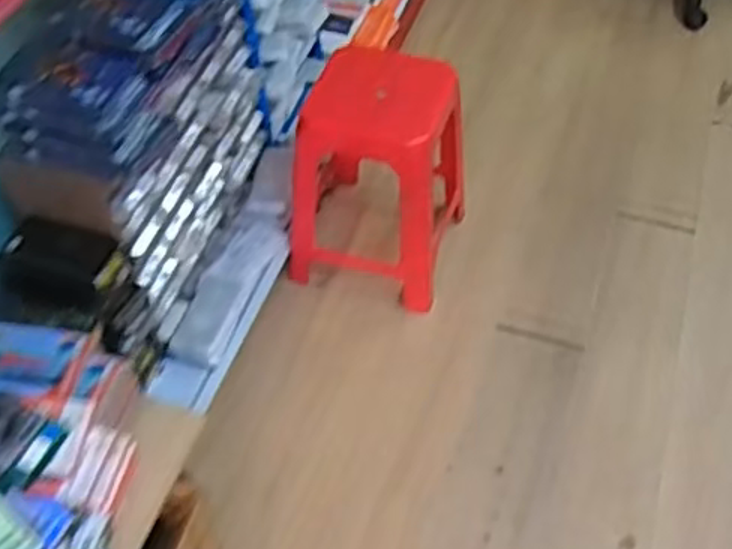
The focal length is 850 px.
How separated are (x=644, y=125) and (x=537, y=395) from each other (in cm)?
81.4

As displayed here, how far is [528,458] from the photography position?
1.58m

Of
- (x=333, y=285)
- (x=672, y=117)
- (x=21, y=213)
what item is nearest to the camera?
(x=21, y=213)

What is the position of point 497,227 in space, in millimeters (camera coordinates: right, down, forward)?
(296, -107, 1903)

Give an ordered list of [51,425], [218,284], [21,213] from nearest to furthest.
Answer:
[51,425] → [21,213] → [218,284]

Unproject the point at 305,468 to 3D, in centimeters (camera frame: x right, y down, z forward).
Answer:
(-11.0, 35.3, 155.2)

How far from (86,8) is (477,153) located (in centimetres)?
104.1

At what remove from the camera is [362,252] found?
6.091 feet

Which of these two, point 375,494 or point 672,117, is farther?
point 672,117

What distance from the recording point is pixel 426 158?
1.58m

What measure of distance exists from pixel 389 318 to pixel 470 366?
0.642 ft

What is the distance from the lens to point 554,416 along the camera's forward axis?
1633mm

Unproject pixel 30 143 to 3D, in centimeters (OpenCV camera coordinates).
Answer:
(-49.4, -19.4, 125.9)

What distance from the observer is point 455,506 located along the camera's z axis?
1.51m

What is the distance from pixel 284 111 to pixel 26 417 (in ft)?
3.23

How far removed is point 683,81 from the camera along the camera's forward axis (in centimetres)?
222.1

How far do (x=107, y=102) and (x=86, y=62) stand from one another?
8.9 cm

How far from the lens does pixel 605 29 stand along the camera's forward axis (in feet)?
7.73

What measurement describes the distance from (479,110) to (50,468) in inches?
57.33

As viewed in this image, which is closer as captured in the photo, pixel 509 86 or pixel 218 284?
pixel 218 284

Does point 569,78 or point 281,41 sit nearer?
point 281,41

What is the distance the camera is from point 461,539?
4.830 ft

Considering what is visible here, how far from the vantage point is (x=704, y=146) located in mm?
2062
